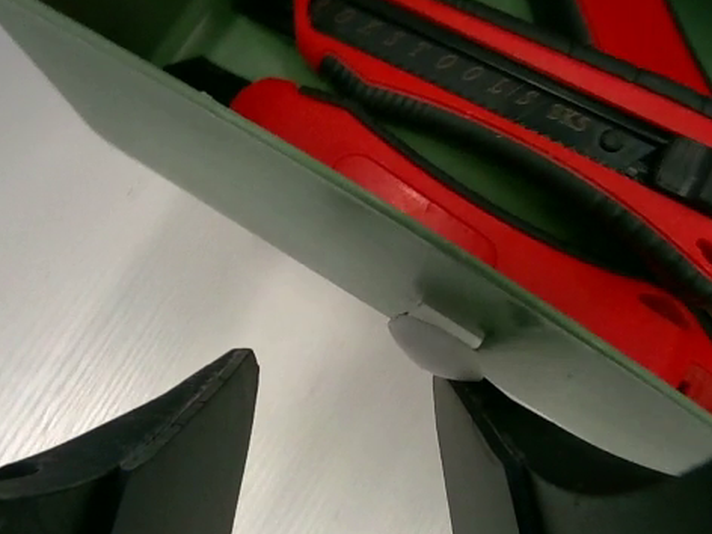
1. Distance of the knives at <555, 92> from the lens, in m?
0.129 m
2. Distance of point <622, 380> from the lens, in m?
0.094 m
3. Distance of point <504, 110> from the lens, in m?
0.130 m
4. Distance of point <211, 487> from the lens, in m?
0.111 m
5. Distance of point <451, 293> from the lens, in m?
0.103 m
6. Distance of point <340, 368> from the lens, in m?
0.285 m
